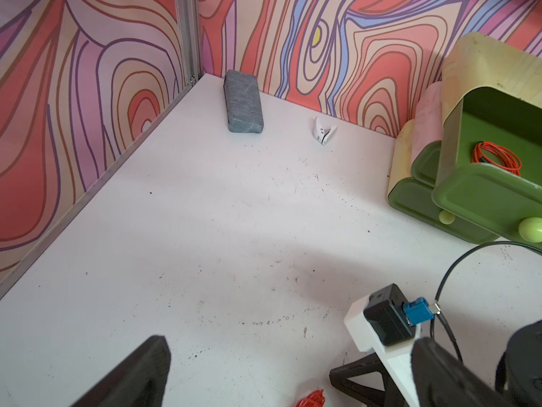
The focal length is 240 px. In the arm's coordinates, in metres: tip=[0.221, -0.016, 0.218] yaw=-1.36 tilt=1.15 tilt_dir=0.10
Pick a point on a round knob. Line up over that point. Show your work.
Round knob: pixel (534, 227)
Where the gripper would land: (250, 393)
Error right in the picture ~ 0.250 m
Error up in the picture ~ 0.117 m
Picture right, in the arm's axes = (cos(yaw), sin(yaw)) = (cos(-1.36), sin(-1.36)) = (0.209, -0.978)
Picture up, in the arm's axes = (-sin(yaw), cos(yaw)) = (0.978, 0.209)
Move = error right * picture right + error up * picture up = 0.250 * (0.209, -0.978) + 0.117 * (0.978, 0.209) = (0.167, -0.220) m
New position = tip + move = (0.221, -0.016) + (0.167, -0.220) = (0.388, -0.236) m
Distance to move = sqrt(0.167**2 + (-0.220)**2) = 0.276 m
Lined up before the move (within 0.02 m)? 0.276 >= 0.02, so no
